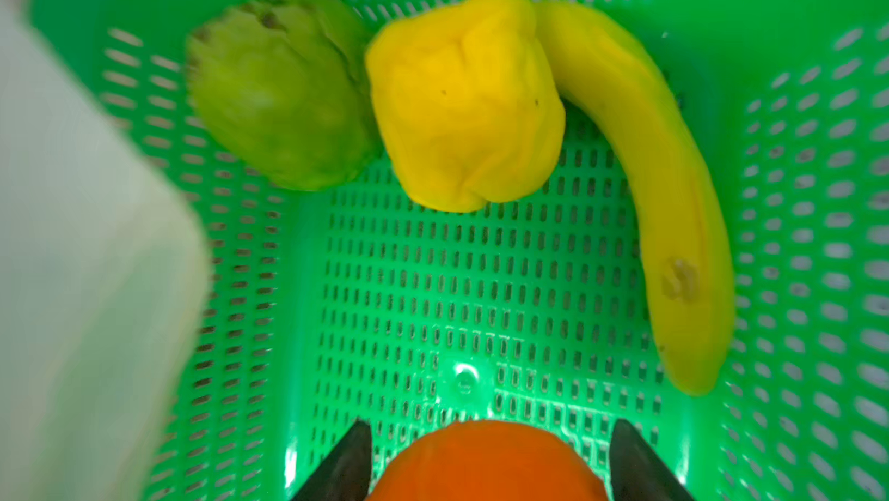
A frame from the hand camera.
If a second camera were placed far out along the first camera's view direction, facing back at it, which object would it see as closer, the banana or the orange near (486, 490)?
Answer: the banana
To tow the banana toward the nearer side edge of the picture, do you pull it left?
Answer: no
Suppose a laser rangefinder on the camera measures both. Which reflection returns sooner, the banana or the orange near (486, 490)?
Answer: the orange
Which side edge, left or right, would the banana leave the frame through if it took the shortest horizontal path out?
Answer: right
If we keep only the pixel columns to the right of the lemon's center, is the bumpy green fruit near (276, 88)'s center kept?
Answer: no
To slide the bumpy green fruit near (276, 88) horizontally in the image until it touches the lemon, which way does the bumpy green fruit near (276, 88) move, left or right?
Answer: right
